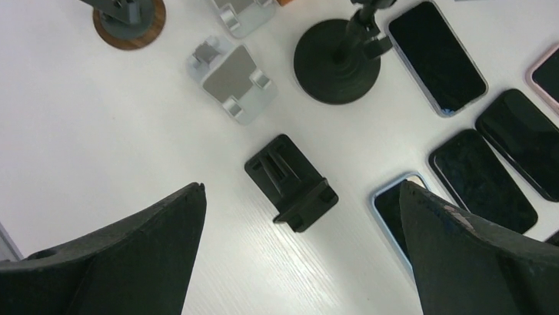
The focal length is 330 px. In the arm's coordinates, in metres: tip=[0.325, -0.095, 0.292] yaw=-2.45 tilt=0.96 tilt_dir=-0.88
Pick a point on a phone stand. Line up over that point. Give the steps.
Phone stand: at (283, 174)
Going straight down, the gripper lands at: (306, 177)
Gap right in the image ≈ -0.025 m
Gap up in the image ≈ 0.004 m
Image right, in the arm's axes = (cos(yaw), sin(yaw)) = (cos(-2.45), sin(-2.45)) = (-0.770, -0.638)
Image up, in the arm's axes = (-sin(yaw), cos(yaw)) = (0.638, -0.770)
Move = gap right × image right + gap up × image up = -0.025 × (-0.770, -0.638) + 0.004 × (0.638, -0.770) = (0.022, 0.013) m
New position = tip + move = (0.325, -0.095) + (0.022, 0.013) = (0.347, -0.082) m
Length of the move = √(0.022² + 0.013²) = 0.026 m
Already lined up (within 0.02 m)? 0.026 ≥ 0.02, so no
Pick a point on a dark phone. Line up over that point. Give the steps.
Dark phone: at (524, 135)
Going straight down, the gripper lands at: (306, 177)
Gap right in the image ≈ 0.283 m
Gap up in the image ≈ 0.050 m
Image right, in the arm's axes = (cos(yaw), sin(yaw)) = (cos(-2.45), sin(-2.45)) = (-0.770, -0.638)
Image up, in the arm's axes = (-sin(yaw), cos(yaw)) = (0.638, -0.770)
Move = gap right × image right + gap up × image up = 0.283 × (-0.770, -0.638) + 0.050 × (0.638, -0.770) = (-0.186, -0.219) m
New position = tip + move = (0.325, -0.095) + (-0.186, -0.219) = (0.139, -0.314) m
Length of the move = √((-0.186)² + (-0.219)²) = 0.287 m
Already lined up (within 0.02 m)? 0.287 ≥ 0.02, so no
